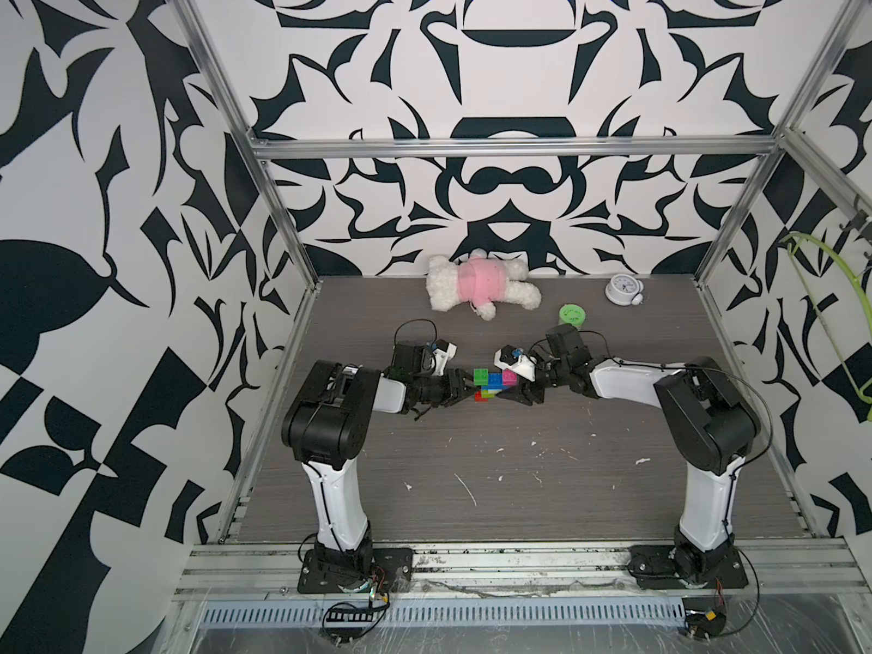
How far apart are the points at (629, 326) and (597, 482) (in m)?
0.450
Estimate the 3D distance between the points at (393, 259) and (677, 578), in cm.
101.8
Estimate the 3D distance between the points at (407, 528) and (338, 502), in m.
0.281
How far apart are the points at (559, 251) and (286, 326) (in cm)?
81.0
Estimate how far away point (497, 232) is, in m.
1.164
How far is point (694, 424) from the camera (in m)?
0.521
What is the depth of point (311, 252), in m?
1.202
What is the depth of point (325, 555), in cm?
64.9
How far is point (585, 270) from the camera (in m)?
1.268
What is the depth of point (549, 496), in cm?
84.7
